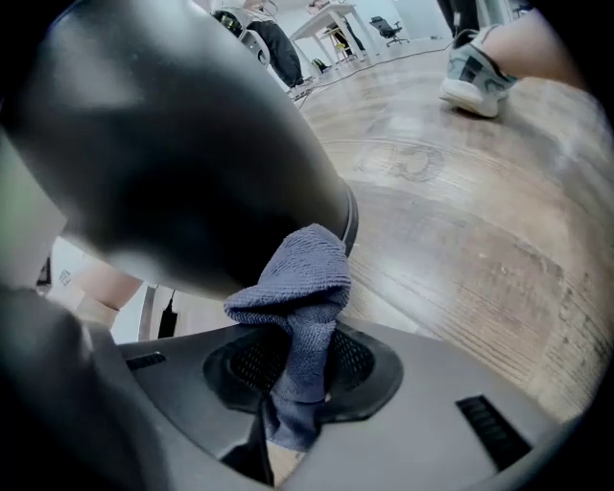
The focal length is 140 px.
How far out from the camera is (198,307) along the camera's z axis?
280 mm

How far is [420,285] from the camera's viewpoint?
9.2 cm

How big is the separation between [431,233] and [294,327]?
0.418 feet

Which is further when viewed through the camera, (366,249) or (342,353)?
(366,249)

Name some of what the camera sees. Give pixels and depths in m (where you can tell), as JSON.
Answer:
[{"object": "trash bin", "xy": [173, 152]}, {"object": "cloth", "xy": [298, 292], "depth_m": 0.064}, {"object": "floor", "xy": [460, 230]}]

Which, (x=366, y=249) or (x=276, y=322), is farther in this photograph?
(x=366, y=249)

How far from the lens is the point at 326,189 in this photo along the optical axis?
0.368ft

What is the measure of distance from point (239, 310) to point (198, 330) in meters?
0.301

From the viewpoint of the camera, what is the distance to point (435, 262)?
91mm

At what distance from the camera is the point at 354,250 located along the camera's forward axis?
0.136 m

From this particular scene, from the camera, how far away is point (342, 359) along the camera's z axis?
6.5 cm

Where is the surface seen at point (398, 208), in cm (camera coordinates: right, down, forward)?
(9.0, -3.4, 12.6)

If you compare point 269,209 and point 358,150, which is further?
point 358,150

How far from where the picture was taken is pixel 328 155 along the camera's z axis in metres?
0.233

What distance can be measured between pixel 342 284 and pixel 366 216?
0.100 metres

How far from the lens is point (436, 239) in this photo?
0.096m

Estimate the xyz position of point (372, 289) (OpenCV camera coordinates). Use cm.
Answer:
(5.6, 3.9, 11.3)

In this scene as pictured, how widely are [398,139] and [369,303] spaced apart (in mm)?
218
